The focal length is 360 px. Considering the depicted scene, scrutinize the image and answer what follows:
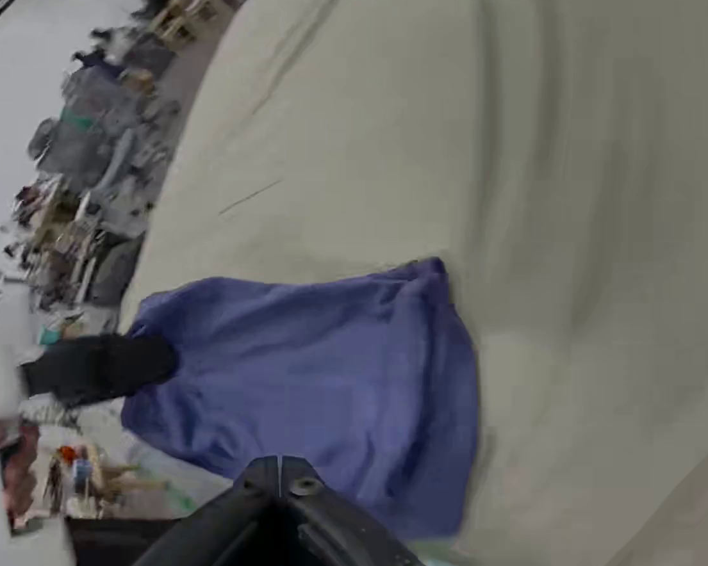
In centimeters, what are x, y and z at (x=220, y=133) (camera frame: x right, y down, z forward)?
(-26.4, -31.4, 67.6)

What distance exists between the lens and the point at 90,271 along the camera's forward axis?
144.6 cm

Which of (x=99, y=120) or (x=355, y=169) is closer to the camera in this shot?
(x=355, y=169)

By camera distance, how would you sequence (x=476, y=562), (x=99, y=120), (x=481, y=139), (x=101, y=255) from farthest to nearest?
(x=99, y=120)
(x=101, y=255)
(x=481, y=139)
(x=476, y=562)

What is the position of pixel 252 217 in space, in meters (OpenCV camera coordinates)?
(-0.137, -0.092, 0.484)

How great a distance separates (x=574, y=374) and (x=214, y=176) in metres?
0.62

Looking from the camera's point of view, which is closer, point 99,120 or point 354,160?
point 354,160

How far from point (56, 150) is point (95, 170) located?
0.40 metres

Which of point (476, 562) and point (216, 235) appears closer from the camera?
point (476, 562)

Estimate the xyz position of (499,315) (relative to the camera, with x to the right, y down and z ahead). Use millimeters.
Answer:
(104, 22, 248)

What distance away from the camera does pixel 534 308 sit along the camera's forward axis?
234mm

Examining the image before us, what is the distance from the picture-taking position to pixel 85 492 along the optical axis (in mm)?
949

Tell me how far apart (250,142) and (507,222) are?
456 mm

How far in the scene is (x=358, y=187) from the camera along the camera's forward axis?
1.224ft

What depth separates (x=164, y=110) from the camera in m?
3.08

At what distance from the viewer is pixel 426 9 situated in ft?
1.31

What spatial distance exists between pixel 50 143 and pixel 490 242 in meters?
3.25

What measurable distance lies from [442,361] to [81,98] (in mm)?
3630

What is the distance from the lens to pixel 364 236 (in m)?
0.35

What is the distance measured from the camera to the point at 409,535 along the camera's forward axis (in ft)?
0.68

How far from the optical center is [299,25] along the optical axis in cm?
62.7

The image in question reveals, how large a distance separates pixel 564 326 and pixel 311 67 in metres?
0.53

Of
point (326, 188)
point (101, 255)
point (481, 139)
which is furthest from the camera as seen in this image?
point (101, 255)
